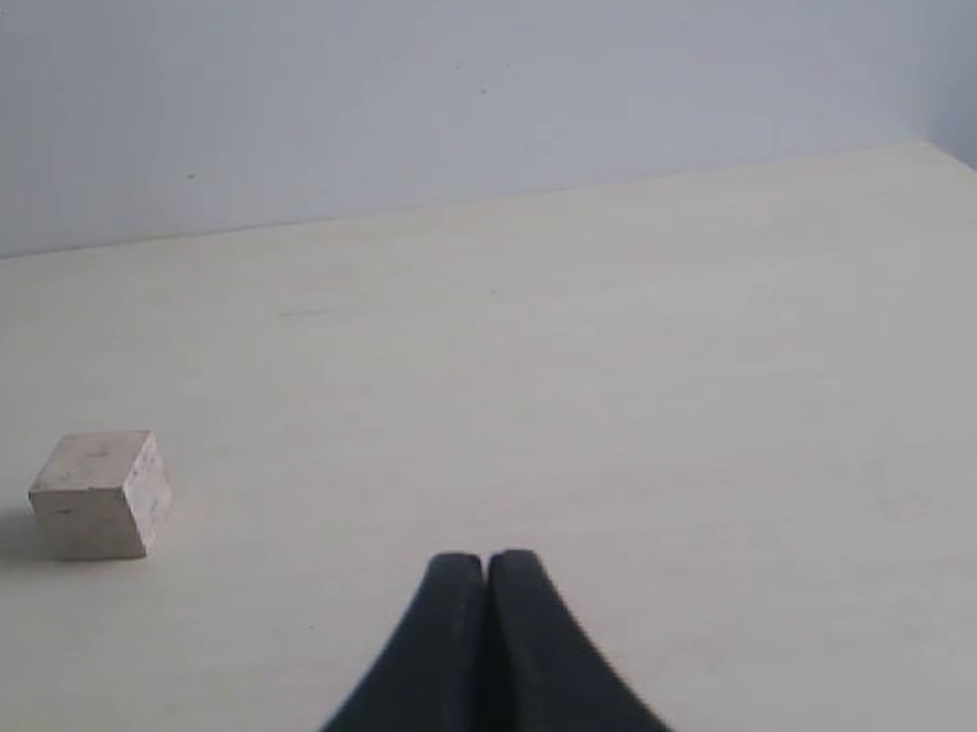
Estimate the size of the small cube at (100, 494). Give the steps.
Physical span ~ 5.2 cm
Endpoints: (97, 433), (104, 558)
Apparent span = sqrt((104 - 97)**2 + (558 - 433)**2) = 125 px
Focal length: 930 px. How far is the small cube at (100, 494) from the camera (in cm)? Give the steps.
Depth = focal length * physical span / apparent span = 930 * 5.2 / 125 = 38.7 cm
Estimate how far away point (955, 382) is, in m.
0.45
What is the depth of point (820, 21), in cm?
64.3
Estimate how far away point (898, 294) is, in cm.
52.2
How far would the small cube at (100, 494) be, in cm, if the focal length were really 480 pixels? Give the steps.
Depth = focal length * physical span / apparent span = 480 * 5.2 / 125 = 20.0 cm
